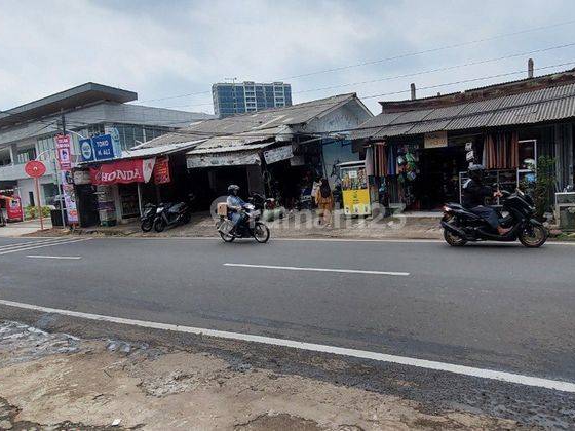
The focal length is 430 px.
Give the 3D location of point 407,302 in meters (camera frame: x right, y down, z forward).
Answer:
(1.57, 1.13, 5.54)

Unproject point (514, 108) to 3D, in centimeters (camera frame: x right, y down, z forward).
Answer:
(730, -344, 1343)

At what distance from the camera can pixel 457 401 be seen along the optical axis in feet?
10.2

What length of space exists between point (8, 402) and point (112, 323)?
2.06 metres

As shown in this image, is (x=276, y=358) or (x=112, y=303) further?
(x=112, y=303)

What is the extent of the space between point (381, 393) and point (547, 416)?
3.74ft

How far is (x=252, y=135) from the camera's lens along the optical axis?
18234 mm

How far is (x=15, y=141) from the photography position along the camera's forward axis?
139 ft

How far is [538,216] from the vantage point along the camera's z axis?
37.5 ft

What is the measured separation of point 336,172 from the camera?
783 inches

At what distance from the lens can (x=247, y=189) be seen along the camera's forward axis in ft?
71.5

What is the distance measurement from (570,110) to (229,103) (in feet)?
64.8

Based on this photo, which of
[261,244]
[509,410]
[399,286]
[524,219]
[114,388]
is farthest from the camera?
[261,244]

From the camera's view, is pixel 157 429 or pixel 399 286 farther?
pixel 399 286

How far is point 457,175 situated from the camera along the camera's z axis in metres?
15.8

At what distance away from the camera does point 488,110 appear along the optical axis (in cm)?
1400

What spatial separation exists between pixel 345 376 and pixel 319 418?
0.71 meters

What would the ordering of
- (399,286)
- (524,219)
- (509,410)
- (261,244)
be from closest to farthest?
(509,410) < (399,286) < (524,219) < (261,244)

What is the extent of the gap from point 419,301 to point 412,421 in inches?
110

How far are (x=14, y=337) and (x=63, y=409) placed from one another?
2.81 m

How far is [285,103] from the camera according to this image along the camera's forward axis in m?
27.1

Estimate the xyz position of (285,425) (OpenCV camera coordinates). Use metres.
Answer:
(-0.01, 1.45, 2.98)

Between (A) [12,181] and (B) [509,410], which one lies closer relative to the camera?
(B) [509,410]
